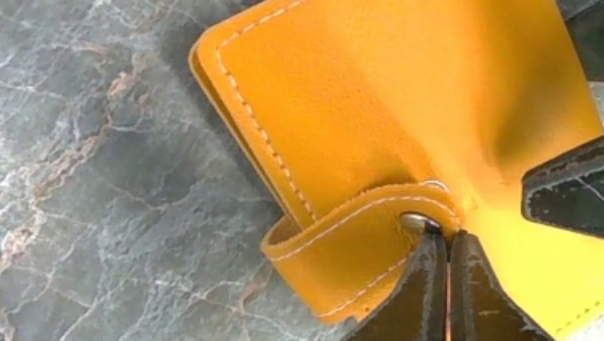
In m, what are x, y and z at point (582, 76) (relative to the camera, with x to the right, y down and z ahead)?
(0.064, -0.022, 0.150)

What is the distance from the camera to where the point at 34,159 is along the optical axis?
14.4 cm

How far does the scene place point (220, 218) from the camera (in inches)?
6.08

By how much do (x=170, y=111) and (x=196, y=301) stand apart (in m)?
0.04

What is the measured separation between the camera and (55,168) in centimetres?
14.5

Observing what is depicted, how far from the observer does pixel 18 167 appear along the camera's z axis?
14.3 cm

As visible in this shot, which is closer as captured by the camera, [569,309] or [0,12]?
[0,12]

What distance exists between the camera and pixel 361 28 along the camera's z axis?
134 mm

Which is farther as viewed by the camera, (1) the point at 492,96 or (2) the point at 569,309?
(2) the point at 569,309

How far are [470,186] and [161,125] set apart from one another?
0.06 m

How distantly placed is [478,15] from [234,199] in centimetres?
6.5

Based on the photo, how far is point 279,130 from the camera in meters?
0.14

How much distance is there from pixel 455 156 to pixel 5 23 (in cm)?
8.7

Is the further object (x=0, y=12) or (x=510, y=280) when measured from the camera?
(x=510, y=280)

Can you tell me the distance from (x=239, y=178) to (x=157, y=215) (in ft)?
0.06

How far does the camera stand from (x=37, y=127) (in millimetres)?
142

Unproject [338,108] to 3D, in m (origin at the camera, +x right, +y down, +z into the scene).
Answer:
(0.008, -0.012, 0.136)

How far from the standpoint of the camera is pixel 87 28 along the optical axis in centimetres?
14.0

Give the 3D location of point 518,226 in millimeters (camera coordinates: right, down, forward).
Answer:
(49, 13, 153)

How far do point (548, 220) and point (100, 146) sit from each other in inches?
3.53

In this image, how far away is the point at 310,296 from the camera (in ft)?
0.48
